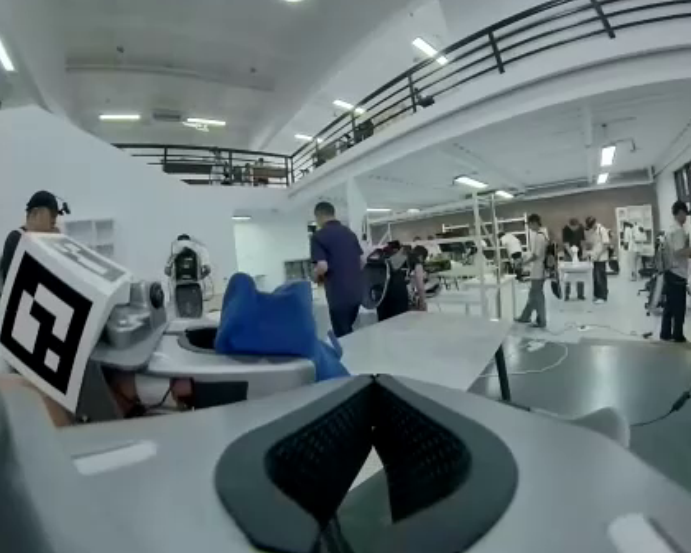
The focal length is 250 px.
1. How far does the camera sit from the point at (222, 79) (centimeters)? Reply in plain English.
The depth of the point at (222, 79) is 466.8 centimeters.
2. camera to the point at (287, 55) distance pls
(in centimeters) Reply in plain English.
From the viewpoint of this photo, the point at (287, 55) is 408.0 centimeters away.
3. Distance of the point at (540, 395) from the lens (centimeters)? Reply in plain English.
Relative to the camera, the point at (540, 395) sits at a depth of 135.9 centimeters.
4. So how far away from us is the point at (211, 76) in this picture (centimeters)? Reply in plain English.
The point at (211, 76) sits 448.5 centimeters from the camera.
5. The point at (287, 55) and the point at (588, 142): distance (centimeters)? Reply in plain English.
A straight line from the point at (287, 55) to the point at (588, 142) would be 578.6 centimeters long.
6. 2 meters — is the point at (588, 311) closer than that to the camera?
No.
